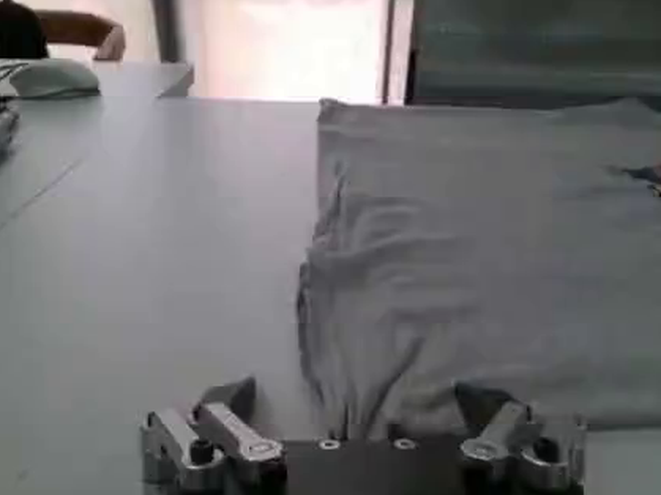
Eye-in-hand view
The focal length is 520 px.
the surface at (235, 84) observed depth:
1743 millimetres
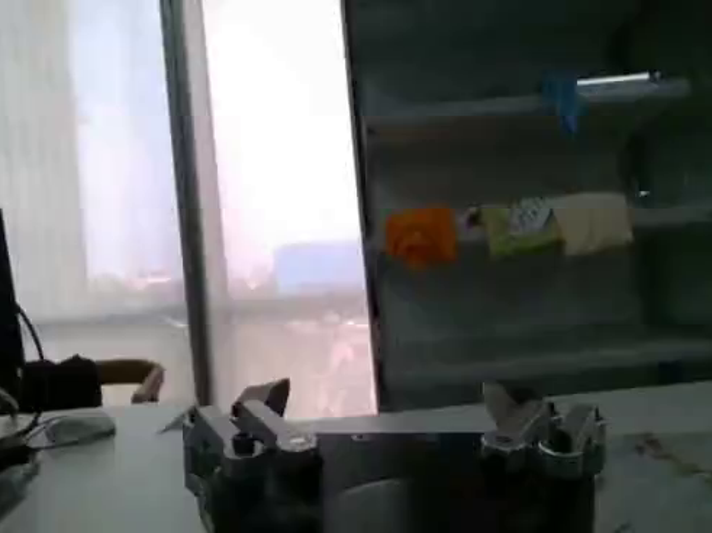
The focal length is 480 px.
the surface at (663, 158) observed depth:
1426 millimetres
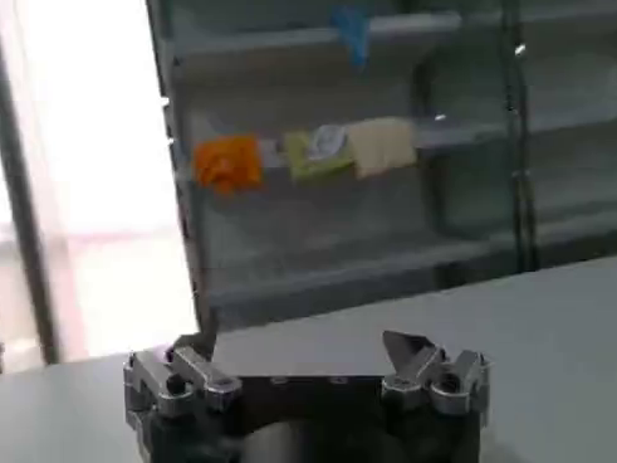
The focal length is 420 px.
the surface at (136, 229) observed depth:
1660 millimetres
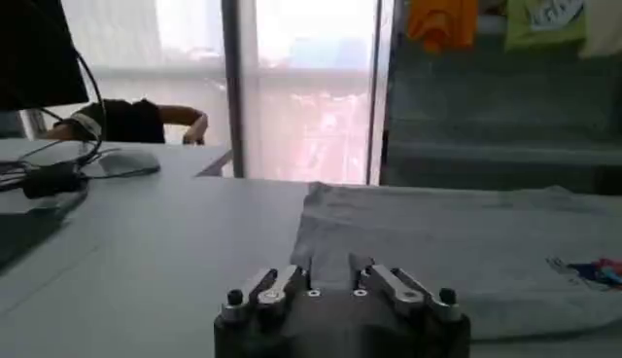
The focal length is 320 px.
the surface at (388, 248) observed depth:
337 millimetres
